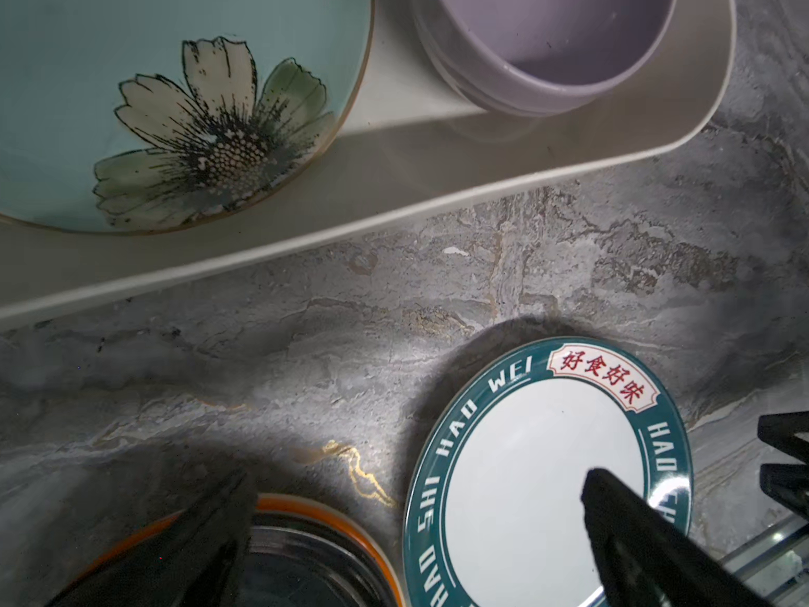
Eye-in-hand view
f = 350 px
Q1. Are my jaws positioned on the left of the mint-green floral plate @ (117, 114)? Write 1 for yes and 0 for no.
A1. 0

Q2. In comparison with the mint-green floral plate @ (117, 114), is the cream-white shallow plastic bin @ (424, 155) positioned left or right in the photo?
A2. right

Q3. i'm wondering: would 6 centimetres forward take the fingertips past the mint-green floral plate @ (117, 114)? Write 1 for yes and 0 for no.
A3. 0

